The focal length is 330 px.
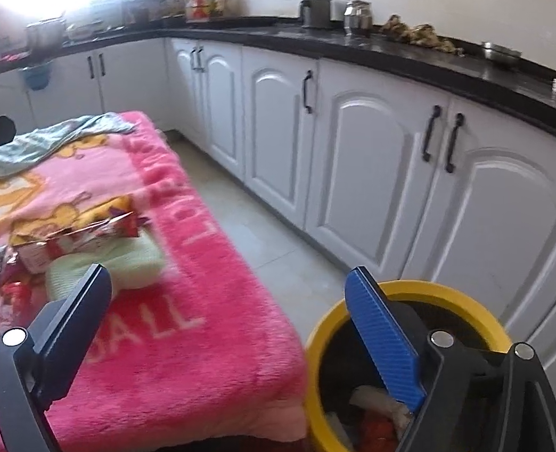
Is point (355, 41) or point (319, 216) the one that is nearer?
point (355, 41)

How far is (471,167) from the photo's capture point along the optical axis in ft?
1.858

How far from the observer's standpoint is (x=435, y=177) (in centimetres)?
64.9

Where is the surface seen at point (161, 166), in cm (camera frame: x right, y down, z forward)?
(-19.3, -9.8, 51.3)

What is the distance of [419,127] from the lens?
2.086 ft

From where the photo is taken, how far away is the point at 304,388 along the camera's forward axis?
267mm

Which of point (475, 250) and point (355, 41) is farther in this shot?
point (355, 41)

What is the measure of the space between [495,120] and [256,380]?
572 mm

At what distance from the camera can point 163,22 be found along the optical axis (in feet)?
5.561

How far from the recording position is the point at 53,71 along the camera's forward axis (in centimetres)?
125.4

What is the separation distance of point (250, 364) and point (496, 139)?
1.844 feet

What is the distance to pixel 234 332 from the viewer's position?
0.288m

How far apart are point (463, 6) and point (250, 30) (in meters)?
0.802

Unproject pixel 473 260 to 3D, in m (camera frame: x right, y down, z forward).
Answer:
(0.435, 0.088, 0.631)

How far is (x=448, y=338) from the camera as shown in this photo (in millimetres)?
81

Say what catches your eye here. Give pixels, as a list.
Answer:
- black counter (443,63)
- yellow-rimmed bin (342,376)

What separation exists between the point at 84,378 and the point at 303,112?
2.882ft

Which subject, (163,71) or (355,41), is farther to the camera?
(163,71)
